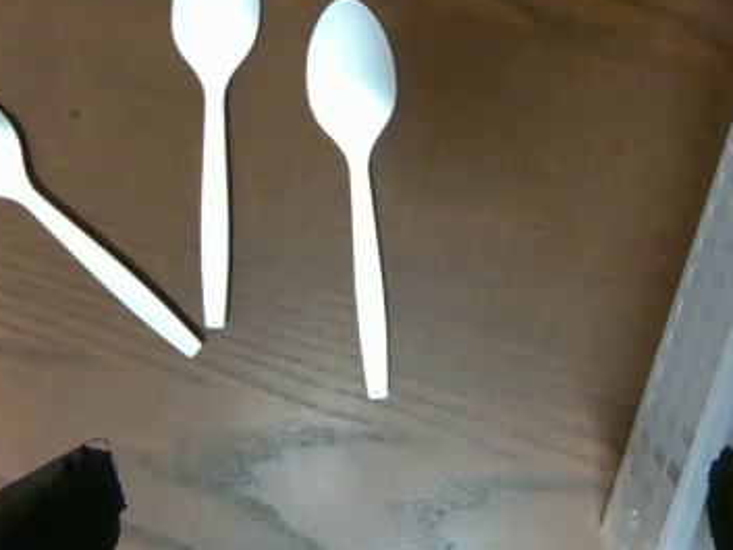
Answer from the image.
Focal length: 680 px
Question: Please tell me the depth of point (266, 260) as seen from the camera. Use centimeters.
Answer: 29.1

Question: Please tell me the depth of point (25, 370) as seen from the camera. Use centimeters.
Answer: 30.5

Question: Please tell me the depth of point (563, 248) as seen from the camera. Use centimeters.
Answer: 27.9

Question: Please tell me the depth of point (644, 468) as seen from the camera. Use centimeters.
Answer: 24.9

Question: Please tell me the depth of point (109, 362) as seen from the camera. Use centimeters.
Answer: 30.1

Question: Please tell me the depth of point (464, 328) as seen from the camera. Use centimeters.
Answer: 28.5

